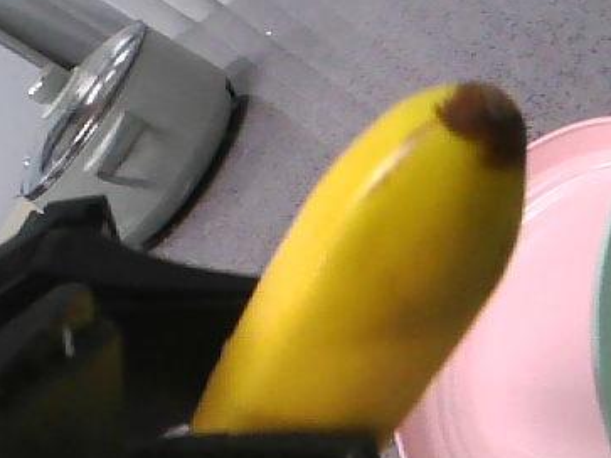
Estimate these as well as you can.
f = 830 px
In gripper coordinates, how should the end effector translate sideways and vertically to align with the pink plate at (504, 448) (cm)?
right: 5.8; down: 20.5
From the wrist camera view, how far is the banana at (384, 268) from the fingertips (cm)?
1.0
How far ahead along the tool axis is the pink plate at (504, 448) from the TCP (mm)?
202
